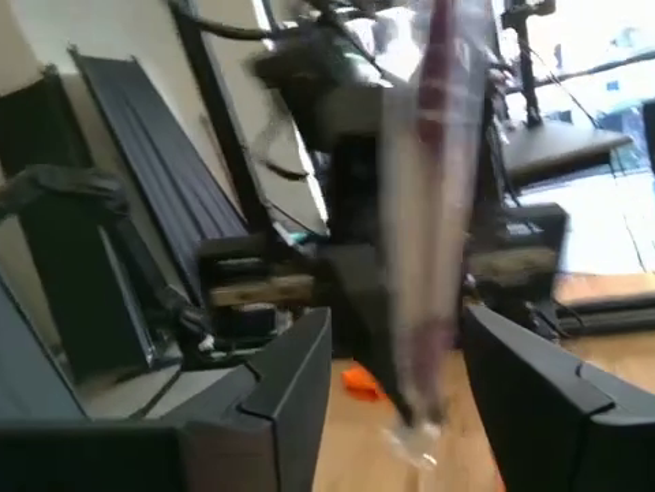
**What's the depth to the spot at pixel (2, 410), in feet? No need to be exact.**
6 feet.

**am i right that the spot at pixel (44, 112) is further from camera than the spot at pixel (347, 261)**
Yes.

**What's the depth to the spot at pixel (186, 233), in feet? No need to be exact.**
10 feet.

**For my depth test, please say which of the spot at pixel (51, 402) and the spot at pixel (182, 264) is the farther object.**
The spot at pixel (182, 264).

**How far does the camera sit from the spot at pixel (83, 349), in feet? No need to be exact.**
9 feet.

